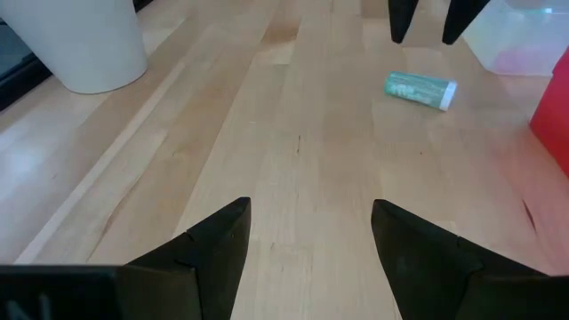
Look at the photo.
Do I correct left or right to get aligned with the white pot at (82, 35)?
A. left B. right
A
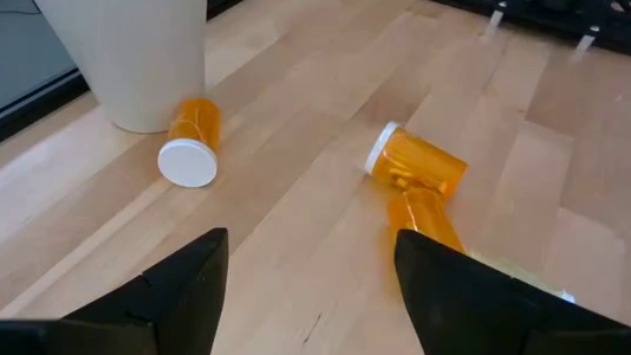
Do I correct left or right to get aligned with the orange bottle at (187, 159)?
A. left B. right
A
